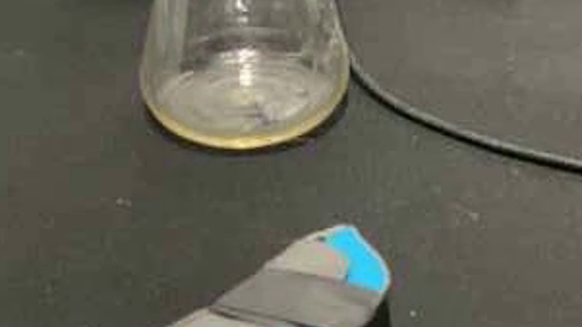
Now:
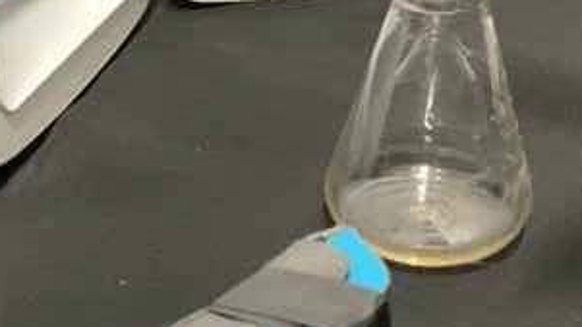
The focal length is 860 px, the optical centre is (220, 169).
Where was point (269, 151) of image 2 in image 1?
[96, 50]
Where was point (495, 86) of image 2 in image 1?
out of view
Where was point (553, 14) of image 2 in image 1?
out of view
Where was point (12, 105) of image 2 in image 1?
out of view
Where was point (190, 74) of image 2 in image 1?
out of view
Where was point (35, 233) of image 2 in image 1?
out of view
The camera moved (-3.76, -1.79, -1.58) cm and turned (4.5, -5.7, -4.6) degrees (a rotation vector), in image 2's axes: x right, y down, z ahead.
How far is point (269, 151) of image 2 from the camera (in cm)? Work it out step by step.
In image 1: (96, 50)
Lens distortion: small
Corrected for the turn = (96, 50) rotated by (-4.5, 5.7, 4.6) degrees = (190, 113)
Disparity in x = 190 - 269 = -79 px
Pixels from centre = 190 - 220 = -30 px
Depth = (focal length * move right - pixels from centre * move ahead) / disparity = (860 * (-3.76) - (-30) * (-1.58)) / (-79) = (-3233.6 - 47.4) / (-79) = -3281 / (-79) = 41.5 cm
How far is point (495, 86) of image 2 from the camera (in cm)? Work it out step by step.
In image 1: out of view, so can't triangulate
Estimated depth: about 31.9 cm
